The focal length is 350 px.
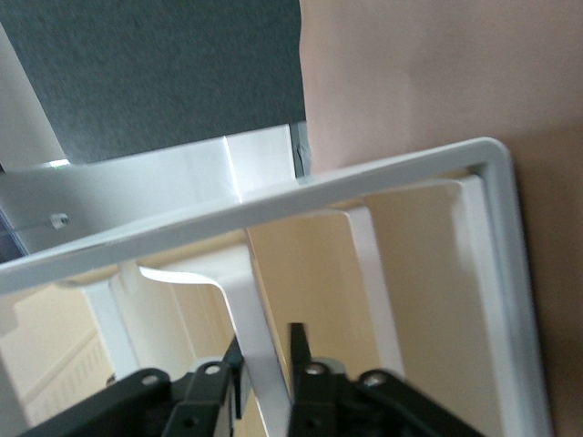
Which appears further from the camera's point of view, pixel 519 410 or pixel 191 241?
pixel 519 410

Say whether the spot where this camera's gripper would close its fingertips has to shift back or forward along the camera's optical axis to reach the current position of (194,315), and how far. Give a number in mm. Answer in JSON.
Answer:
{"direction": "forward", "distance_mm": 30}

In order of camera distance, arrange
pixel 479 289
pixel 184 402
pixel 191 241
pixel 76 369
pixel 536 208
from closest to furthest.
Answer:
1. pixel 184 402
2. pixel 191 241
3. pixel 536 208
4. pixel 479 289
5. pixel 76 369

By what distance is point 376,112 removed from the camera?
0.349m

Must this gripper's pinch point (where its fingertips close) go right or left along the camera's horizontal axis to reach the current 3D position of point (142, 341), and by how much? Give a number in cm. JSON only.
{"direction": "left", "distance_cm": 6.8}

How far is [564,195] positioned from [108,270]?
8.90 inches

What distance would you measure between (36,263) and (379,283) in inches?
6.54

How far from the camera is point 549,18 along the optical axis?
0.520ft

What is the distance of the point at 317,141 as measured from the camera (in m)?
0.581

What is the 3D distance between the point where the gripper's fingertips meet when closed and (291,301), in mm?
72

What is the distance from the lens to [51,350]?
0.217m

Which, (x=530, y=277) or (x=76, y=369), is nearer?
(x=530, y=277)

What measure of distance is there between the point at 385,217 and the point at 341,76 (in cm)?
25.1

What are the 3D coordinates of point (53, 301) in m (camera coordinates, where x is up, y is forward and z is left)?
(-0.052, 0.228, 0.157)

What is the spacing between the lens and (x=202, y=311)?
19.5 cm

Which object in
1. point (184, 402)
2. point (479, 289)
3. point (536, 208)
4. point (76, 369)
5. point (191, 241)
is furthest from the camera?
point (76, 369)

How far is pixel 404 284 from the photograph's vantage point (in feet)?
0.924

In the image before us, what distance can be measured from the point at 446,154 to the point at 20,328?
25.0 cm

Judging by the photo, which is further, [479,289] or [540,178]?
[479,289]

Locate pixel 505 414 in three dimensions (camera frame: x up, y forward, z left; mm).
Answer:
(-119, 216, -130)

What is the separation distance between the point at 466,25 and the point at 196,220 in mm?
192

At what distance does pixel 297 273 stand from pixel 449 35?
0.595ft

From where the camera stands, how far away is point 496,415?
22.4cm

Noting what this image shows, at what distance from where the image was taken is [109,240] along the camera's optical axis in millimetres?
164

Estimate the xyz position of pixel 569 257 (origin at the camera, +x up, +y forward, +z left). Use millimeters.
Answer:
(-18, 176, -138)

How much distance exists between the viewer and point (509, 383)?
0.690 ft

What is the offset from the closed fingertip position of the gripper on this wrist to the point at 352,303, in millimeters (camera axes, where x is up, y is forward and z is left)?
(14, 44, -45)
